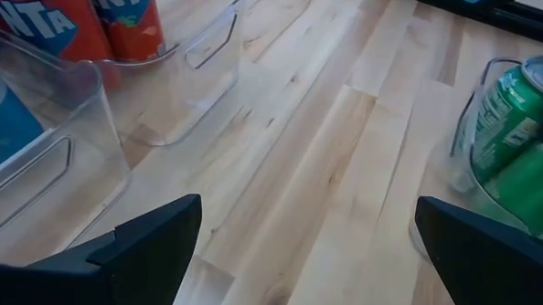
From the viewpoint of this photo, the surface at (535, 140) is 0.199 metres away.
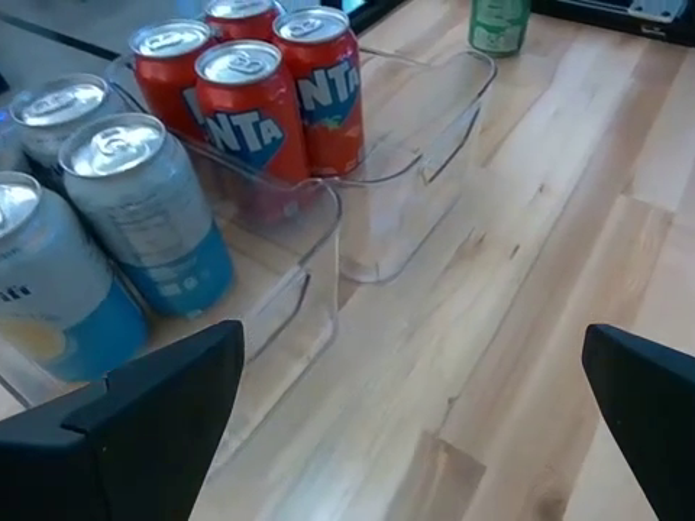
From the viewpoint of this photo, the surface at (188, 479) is 0.085 metres away.
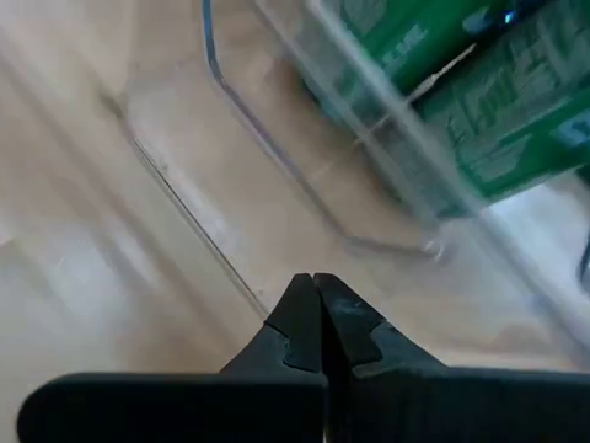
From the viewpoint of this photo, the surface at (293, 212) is 0.190 metres away.
